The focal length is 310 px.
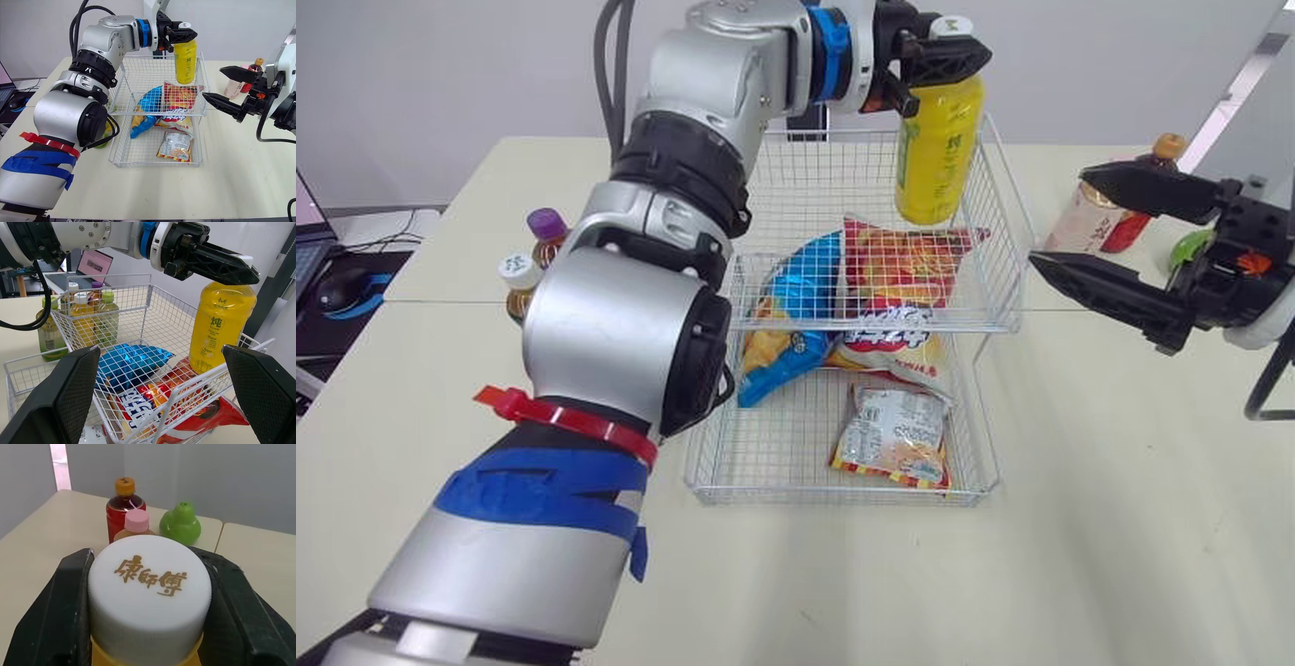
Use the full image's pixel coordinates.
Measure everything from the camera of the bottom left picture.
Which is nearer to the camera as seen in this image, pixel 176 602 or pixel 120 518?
pixel 176 602

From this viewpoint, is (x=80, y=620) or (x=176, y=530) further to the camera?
(x=176, y=530)

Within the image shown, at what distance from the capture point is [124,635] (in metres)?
0.07

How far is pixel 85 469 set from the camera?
0.87 m

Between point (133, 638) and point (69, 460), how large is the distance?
882mm

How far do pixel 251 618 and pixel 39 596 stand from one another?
0.151 feet

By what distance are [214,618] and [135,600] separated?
0.02 metres

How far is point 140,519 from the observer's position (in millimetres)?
377

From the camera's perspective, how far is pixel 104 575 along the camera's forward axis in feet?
0.25

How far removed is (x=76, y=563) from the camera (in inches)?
3.17

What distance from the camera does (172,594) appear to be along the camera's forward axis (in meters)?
0.07

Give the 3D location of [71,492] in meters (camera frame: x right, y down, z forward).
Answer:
(-0.185, -0.151, 0.728)

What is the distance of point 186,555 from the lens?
0.269 ft

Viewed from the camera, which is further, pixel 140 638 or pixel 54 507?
pixel 54 507

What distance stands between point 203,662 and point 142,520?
0.30 metres

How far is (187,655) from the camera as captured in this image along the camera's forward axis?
79 mm

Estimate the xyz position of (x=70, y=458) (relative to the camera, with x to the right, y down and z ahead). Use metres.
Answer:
(-0.226, -0.283, 0.864)
